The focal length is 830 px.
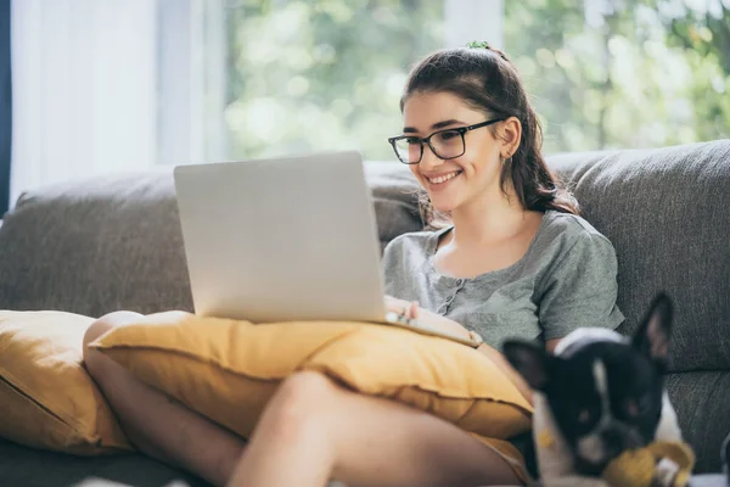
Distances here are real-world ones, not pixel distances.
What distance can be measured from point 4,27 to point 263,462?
230 cm

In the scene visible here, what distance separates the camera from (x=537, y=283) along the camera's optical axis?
1.63 m

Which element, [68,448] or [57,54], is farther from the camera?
[57,54]

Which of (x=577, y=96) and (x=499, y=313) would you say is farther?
(x=577, y=96)

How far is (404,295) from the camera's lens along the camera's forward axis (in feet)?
6.09

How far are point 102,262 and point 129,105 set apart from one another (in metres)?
1.26

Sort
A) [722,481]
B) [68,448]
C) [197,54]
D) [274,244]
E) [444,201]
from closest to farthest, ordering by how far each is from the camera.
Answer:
[722,481], [274,244], [68,448], [444,201], [197,54]

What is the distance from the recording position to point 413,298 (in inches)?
72.0

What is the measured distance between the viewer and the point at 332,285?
4.09 feet

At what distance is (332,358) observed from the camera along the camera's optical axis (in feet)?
3.81

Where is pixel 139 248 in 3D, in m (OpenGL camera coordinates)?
(-0.57, -0.01, -2.12)

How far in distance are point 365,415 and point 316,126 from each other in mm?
2211

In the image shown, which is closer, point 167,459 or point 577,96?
point 167,459

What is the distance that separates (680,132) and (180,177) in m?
1.96

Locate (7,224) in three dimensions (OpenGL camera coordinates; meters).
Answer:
(-0.98, 0.05, -2.29)

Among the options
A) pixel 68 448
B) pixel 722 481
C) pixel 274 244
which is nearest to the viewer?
pixel 722 481

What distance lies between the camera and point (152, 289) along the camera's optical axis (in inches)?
81.5

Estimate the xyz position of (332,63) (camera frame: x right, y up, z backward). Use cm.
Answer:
(-13, 70, -325)

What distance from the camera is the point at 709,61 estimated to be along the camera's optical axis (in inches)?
105

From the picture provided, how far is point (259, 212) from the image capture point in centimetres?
126

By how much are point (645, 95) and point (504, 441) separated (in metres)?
1.78

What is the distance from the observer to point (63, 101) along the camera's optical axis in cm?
303

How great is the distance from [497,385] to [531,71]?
1884mm
